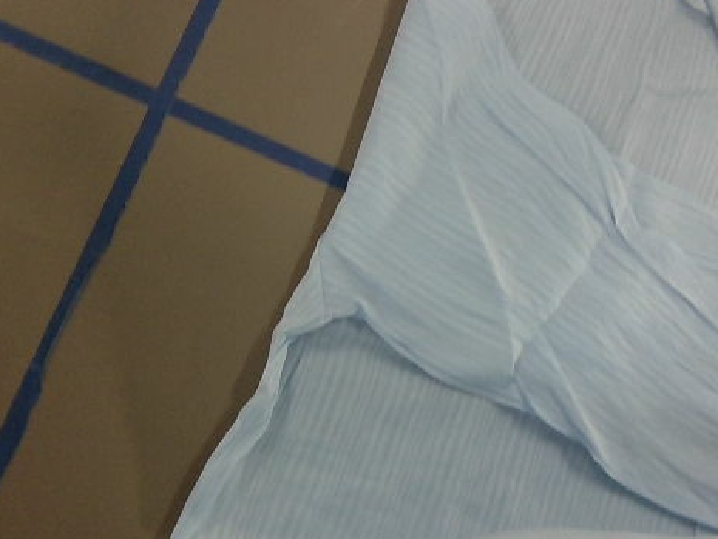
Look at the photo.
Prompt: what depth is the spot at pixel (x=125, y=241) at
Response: 13.5 inches

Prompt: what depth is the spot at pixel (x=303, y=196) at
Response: 14.4 inches

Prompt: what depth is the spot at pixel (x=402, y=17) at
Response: 15.6 inches

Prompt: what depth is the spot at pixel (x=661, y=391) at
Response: 15.7 inches

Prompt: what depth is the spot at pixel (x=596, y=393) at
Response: 15.3 inches

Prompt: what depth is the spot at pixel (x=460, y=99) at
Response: 15.6 inches

